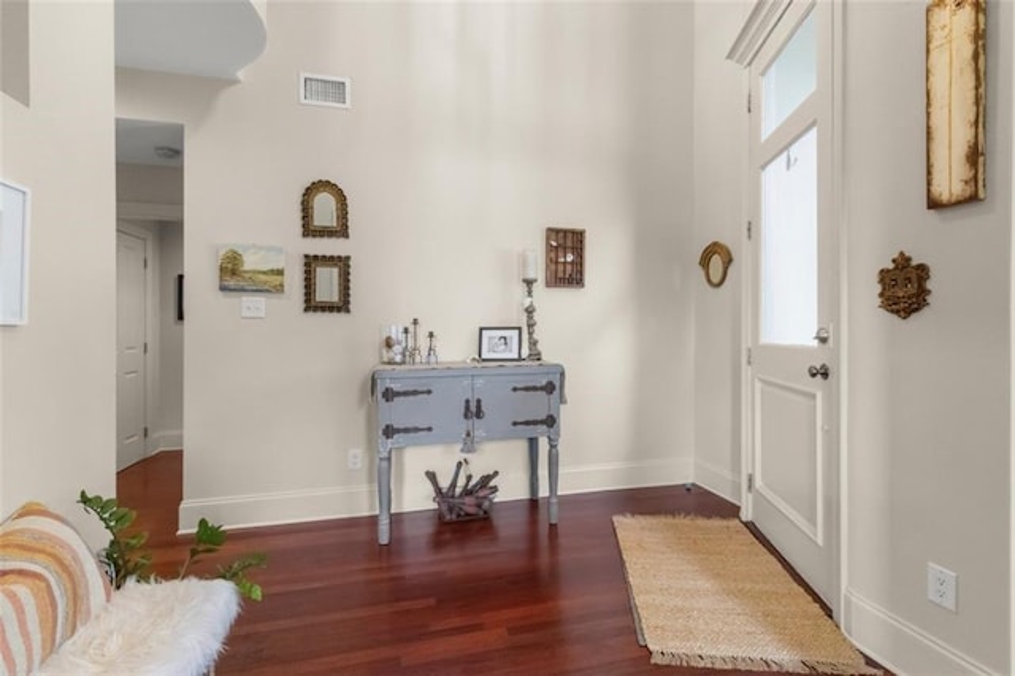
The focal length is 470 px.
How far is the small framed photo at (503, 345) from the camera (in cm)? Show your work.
Endpoints: (478, 343), (522, 343)
Real size ≈ 28.2 cm
Size in the image = 522 - 478 = 44 px
Distance = focal length * real size / size in the image = 470 * 28.2 / 44 = 301.2 cm
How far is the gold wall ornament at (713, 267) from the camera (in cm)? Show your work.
Endpoints: (715, 240), (715, 288)
Real size ≈ 31.6 cm
Size in the image = 288 - 240 = 48 px
Distance = focal length * real size / size in the image = 470 * 31.6 / 48 = 309.4 cm
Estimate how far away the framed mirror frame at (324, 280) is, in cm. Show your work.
Endpoints: (327, 254), (327, 313)
Real size ≈ 34.1 cm
Size in the image = 313 - 254 = 59 px
Distance = focal length * real size / size in the image = 470 * 34.1 / 59 = 271.6 cm
